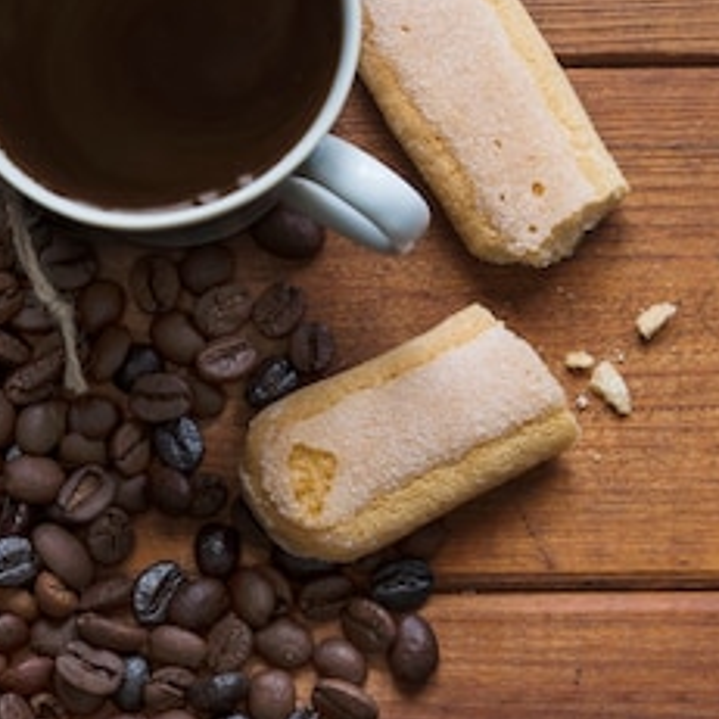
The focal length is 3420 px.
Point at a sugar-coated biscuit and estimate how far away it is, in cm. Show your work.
Position in the image: (403, 437)
Edges: (250, 505), (552, 375)
Apparent size = √((552 − 250)² + (505 − 375)²) = 329 px
Physical size ≈ 5.3 cm
Distance from the camera = focal length × physical size / apparent size = 3420 × 5.3 / 329 = 55.1 cm
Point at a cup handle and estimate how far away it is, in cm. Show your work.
Position in the image: (356, 197)
Edges: (300, 166), (424, 231)
Apparent size = √((424 − 300)² + (231 − 166)²) = 140 px
Physical size ≈ 2.2 cm
Distance from the camera = focal length × physical size / apparent size = 3420 × 2.2 / 140 = 53.7 cm
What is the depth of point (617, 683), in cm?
56.8
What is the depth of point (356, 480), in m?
0.552
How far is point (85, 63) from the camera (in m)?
0.530
